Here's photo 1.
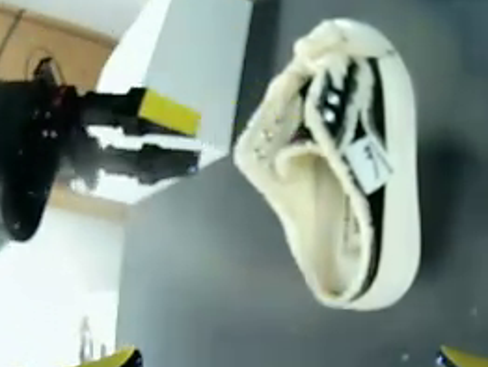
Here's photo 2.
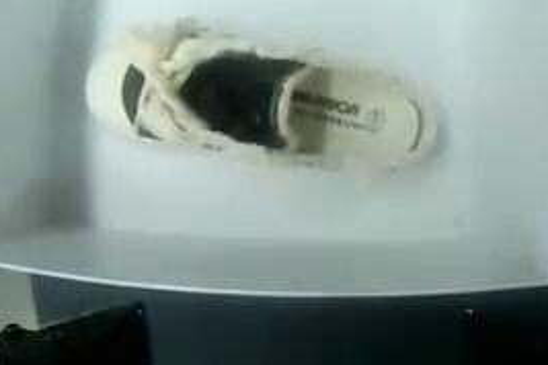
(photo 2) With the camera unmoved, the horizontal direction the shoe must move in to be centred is right.
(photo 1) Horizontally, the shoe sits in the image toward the right.
